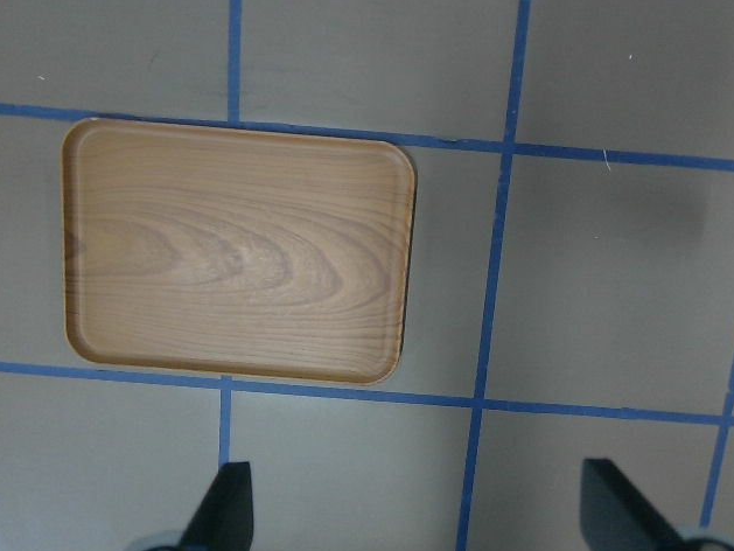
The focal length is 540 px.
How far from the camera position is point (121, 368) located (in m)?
0.515

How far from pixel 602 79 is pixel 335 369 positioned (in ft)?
1.152

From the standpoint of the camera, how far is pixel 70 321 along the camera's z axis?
1.656ft

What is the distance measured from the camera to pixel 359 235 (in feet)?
1.605

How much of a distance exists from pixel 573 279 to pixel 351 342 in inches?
8.40

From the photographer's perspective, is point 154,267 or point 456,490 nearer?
point 154,267

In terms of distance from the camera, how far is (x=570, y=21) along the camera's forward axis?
45.5 centimetres

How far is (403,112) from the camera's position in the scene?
0.470 m

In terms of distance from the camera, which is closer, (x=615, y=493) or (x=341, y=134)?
(x=615, y=493)

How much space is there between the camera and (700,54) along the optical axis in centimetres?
45.8

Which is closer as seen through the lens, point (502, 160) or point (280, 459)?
point (502, 160)

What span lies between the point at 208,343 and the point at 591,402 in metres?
0.369

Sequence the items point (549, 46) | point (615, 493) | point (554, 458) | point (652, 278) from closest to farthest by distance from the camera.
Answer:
point (615, 493)
point (549, 46)
point (652, 278)
point (554, 458)

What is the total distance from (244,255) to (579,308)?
31.3cm

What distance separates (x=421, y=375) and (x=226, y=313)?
19.2 cm

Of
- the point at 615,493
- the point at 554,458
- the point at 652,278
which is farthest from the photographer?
the point at 554,458

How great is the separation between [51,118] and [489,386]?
46.4 cm

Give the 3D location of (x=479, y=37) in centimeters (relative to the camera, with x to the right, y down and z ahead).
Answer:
(9.5, -20.2, 45.8)

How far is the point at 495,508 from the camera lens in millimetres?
538

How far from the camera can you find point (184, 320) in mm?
506

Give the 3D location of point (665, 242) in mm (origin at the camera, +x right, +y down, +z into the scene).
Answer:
(272, -30, 488)

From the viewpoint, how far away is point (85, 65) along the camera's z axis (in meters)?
0.466

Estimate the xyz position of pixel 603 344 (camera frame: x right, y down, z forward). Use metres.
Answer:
(0.223, 0.066, 0.506)
